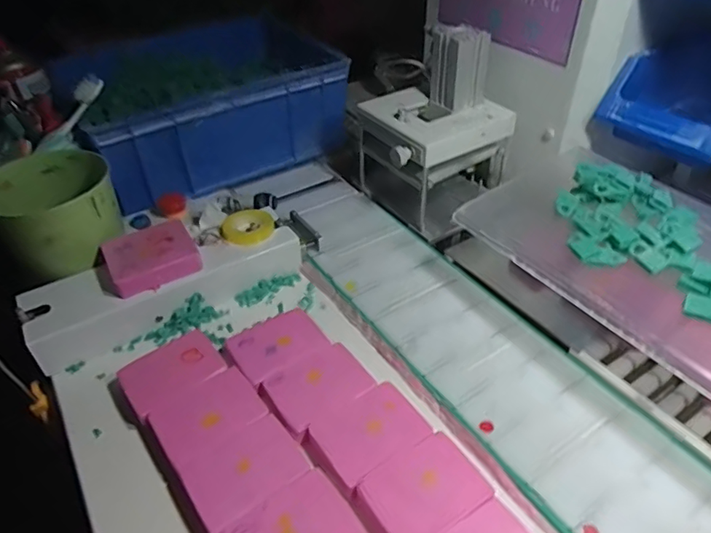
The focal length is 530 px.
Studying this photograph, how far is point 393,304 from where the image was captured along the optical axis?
1.682 feet

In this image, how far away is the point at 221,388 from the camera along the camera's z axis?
0.427 meters

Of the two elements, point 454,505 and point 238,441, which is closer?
point 454,505

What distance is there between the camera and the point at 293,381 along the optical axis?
0.434 metres

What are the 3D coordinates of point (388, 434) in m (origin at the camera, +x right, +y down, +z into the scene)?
(0.025, 0.124, 0.394)

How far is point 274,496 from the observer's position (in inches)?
14.18

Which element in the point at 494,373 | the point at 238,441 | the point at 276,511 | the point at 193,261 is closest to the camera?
the point at 276,511

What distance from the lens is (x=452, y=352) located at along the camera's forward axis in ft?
1.520

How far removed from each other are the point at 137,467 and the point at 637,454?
397mm

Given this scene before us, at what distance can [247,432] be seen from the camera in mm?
400

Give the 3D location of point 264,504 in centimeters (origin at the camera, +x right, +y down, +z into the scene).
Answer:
(-6.1, 15.9, 35.6)

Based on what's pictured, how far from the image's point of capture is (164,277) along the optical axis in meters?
0.481

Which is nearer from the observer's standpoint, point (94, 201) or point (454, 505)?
point (454, 505)

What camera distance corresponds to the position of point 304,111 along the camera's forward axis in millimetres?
696

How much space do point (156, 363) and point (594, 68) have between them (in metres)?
0.498

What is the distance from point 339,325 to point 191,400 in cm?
15.2

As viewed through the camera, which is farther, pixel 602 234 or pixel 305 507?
pixel 602 234

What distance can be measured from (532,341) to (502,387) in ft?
0.207

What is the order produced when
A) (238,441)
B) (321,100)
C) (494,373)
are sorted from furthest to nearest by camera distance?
(321,100)
(494,373)
(238,441)

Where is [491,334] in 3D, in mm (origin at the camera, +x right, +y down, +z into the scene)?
(122, 61, 479)

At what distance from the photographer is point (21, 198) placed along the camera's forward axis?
0.555 meters

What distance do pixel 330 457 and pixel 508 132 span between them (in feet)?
1.328

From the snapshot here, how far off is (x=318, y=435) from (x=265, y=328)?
0.120m
